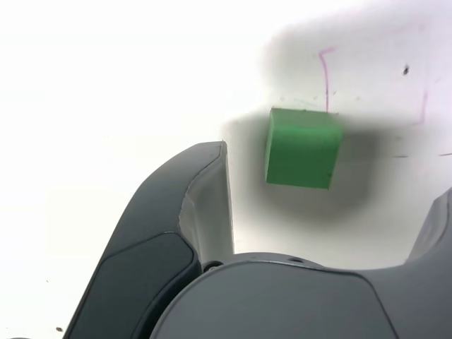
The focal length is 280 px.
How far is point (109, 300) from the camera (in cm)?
6.1
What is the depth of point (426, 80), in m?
0.176
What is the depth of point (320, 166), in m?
0.172
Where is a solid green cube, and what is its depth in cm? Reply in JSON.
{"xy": [304, 150], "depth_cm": 17.0}
